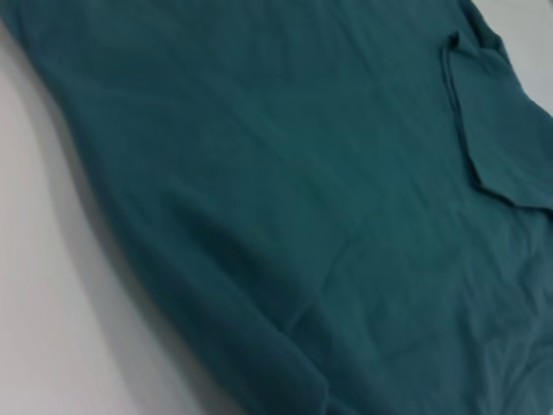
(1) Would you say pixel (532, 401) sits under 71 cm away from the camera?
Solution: yes
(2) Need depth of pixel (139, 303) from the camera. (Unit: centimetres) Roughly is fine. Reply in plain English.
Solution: Estimated at 21 cm.
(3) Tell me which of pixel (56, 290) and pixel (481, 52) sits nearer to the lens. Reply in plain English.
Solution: I'd say pixel (56, 290).
